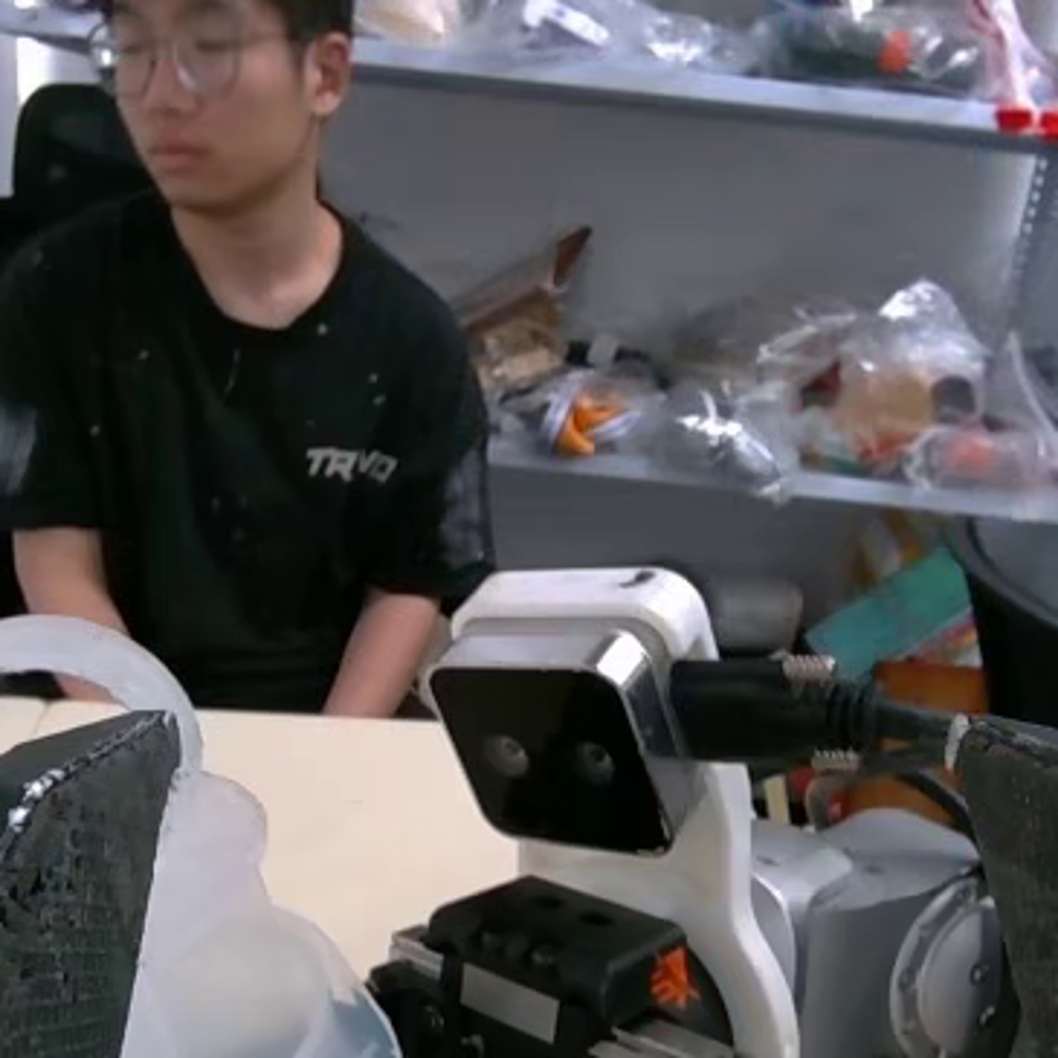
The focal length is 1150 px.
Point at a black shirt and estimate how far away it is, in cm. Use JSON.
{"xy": [265, 476], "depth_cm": 91.6}
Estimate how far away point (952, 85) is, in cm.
127.5
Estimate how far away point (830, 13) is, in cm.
124.1
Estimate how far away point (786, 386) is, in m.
1.497
